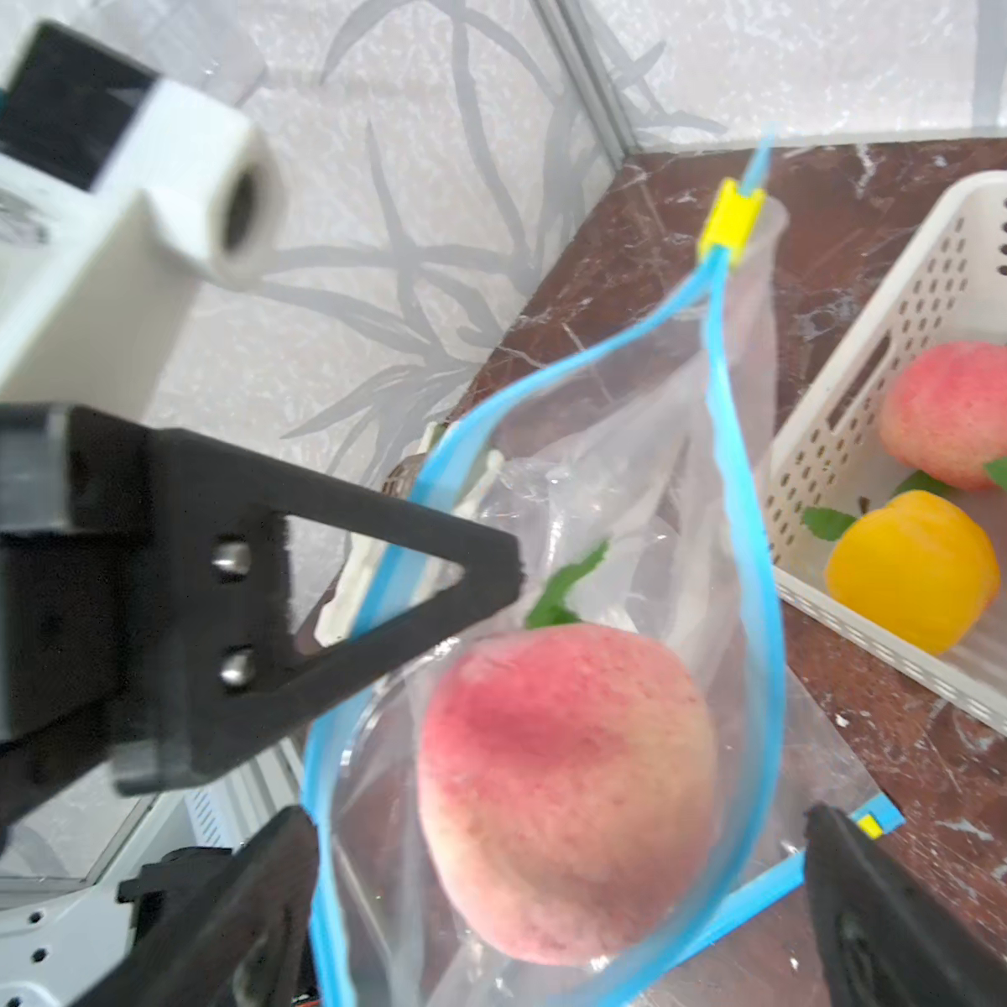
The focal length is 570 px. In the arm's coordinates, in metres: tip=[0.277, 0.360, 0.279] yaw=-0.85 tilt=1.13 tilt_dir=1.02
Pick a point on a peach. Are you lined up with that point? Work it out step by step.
Peach: pixel (566, 783)
Where the gripper would land, going straight down: (636, 846)
Error right in the image ≈ -0.011 m
Error up in the image ≈ 0.011 m
Image right, in the arm's axes = (cos(yaw), sin(yaw)) = (cos(-0.85), sin(-0.85)) = (0.660, -0.751)
Image up, in the arm's axes = (-sin(yaw), cos(yaw)) = (0.751, 0.660)
Move = error right × image right + error up × image up = -0.011 × (0.660, -0.751) + 0.011 × (0.751, 0.660) = (0.001, 0.016) m
Goal = tip + move = (0.277, 0.360) + (0.001, 0.016) = (0.278, 0.376) m
Distance to move = √(0.001² + 0.016²) = 0.016 m
Lined up (within 0.02 m)? 0.016 < 0.02, so yes
